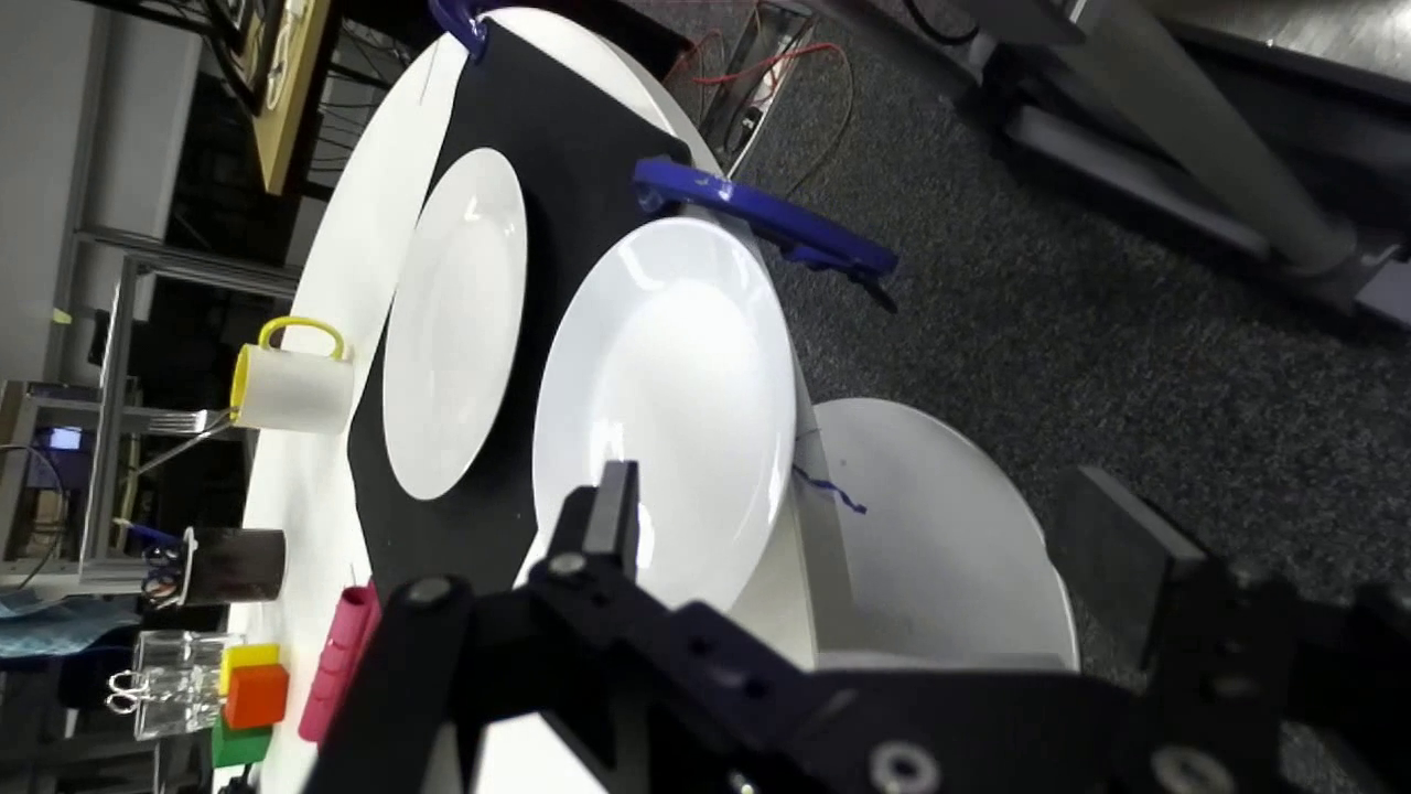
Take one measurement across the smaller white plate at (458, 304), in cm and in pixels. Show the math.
True size ≈ 24.0 cm
Opposite edges: (415, 498), (493, 150)
Size in pixels = √((493 − 415)² + (498 − 150)²) = 357 px
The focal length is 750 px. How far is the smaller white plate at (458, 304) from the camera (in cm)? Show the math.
Distance = focal length × true size ÷ size in pixels = 750 × 24.0 ÷ 357 = 50.4 cm
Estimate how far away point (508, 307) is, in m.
0.468
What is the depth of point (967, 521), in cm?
97.8
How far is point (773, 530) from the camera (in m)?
0.265
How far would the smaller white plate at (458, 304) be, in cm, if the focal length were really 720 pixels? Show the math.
Distance = focal length × true size ÷ size in pixels = 720 × 24.0 ÷ 357 = 48.4 cm
